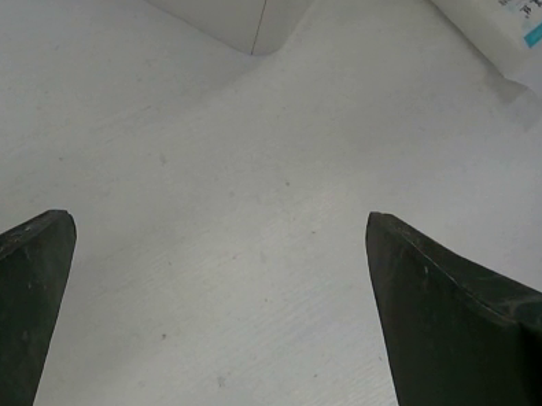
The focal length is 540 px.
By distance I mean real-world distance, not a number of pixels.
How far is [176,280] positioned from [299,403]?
0.11 metres

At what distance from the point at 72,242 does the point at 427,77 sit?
1.149 feet

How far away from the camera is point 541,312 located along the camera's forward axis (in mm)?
84

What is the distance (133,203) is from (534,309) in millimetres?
307

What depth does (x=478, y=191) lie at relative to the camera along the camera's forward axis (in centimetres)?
40.8

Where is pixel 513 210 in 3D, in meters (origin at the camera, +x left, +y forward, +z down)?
(-0.179, 0.409, 0.005)

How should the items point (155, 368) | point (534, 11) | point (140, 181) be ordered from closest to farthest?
point (155, 368), point (140, 181), point (534, 11)

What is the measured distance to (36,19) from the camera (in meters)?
0.39

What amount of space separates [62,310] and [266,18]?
233 mm

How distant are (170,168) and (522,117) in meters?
0.28

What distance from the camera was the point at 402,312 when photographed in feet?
0.40

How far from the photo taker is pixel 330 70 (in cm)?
41.6

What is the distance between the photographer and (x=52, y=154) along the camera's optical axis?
36.0cm

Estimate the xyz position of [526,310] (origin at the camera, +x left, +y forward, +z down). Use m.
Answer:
(-0.038, 0.083, 0.016)

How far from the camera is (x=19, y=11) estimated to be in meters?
0.39

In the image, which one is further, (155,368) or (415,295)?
(155,368)

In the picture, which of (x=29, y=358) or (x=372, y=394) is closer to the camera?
(x=29, y=358)

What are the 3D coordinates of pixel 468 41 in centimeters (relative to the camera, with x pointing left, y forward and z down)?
(-16.3, 44.7, -13.4)

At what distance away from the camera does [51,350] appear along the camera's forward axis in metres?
0.33

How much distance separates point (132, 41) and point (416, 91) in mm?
223

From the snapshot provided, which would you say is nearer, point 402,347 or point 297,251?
point 402,347

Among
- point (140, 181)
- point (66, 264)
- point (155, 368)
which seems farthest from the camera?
point (140, 181)

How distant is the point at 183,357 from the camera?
0.34 metres
